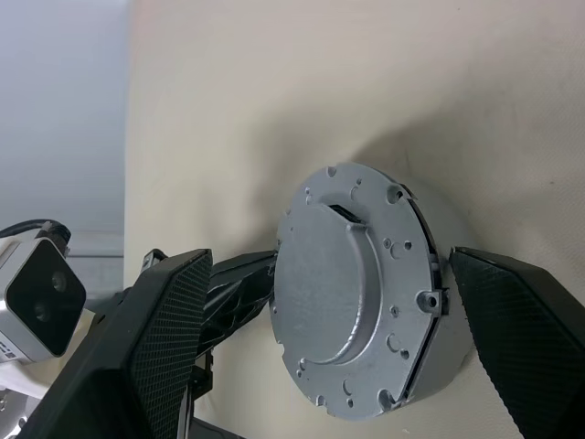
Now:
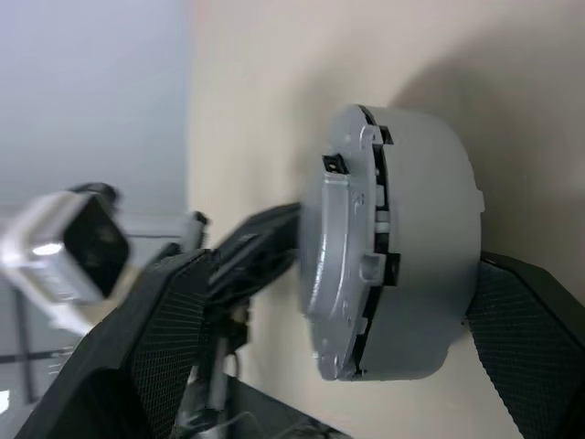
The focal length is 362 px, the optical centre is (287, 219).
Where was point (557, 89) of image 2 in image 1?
[507, 166]
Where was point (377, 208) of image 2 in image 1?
moved
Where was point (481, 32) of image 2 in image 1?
[441, 108]
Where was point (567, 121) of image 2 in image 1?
[516, 194]
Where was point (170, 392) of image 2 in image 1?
on the gripper
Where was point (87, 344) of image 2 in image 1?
on the gripper
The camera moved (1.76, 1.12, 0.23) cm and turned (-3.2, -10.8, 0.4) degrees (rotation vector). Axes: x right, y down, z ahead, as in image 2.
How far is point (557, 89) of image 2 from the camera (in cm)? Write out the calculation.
In image 1: (507, 166)
Lens distortion: small
Without the rotation = (507, 166) rotated by (3.2, 10.8, -0.4) degrees = (617, 133)
Shift in x = 617 − 557 = 60 px
Pixels from centre = 617 − 287 = 330 px
Depth = (focal length × move right − pixels from centre × move ahead) / shift = (362 × 1.76 − 330 × 0.23) / 60 = (637.12 − 75.9) / 60 = 561.22 / 60 = 9.4 cm
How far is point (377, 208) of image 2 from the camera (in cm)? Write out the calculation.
In image 1: it moved, so can't triangulate
Depth by eye ≈ 8.0 cm
